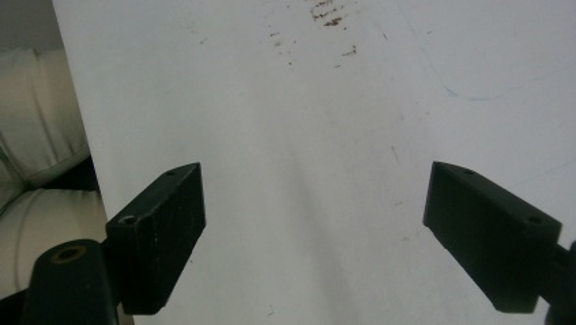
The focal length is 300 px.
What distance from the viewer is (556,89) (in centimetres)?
24.2

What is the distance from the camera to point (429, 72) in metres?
0.249

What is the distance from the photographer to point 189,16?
270 mm

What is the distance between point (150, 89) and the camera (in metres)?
0.257

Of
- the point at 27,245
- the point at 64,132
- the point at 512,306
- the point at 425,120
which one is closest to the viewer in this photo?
the point at 512,306

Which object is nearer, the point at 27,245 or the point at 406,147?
the point at 406,147

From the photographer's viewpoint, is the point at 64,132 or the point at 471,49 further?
the point at 64,132

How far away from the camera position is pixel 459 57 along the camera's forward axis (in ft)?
0.822

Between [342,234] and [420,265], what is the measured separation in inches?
2.40

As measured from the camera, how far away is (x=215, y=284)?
0.222 m

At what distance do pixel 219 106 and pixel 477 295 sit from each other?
0.803 ft

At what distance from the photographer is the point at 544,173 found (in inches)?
8.98

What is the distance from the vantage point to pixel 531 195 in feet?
0.738

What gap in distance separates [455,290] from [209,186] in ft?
0.658

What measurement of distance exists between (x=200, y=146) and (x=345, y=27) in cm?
16.3

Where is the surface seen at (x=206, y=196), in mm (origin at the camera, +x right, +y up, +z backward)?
(-65, -27, -236)

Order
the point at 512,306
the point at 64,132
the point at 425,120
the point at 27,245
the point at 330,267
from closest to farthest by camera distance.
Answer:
the point at 512,306 < the point at 330,267 < the point at 425,120 < the point at 27,245 < the point at 64,132

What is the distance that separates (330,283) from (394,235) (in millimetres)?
60

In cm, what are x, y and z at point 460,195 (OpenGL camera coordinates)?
(4.9, -0.9, -8.3)

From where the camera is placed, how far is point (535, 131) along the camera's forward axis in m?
0.235

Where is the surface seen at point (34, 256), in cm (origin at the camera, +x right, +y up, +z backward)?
(-29.1, -10.8, -33.6)

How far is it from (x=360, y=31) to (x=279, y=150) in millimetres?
128

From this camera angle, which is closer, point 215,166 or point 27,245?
point 215,166
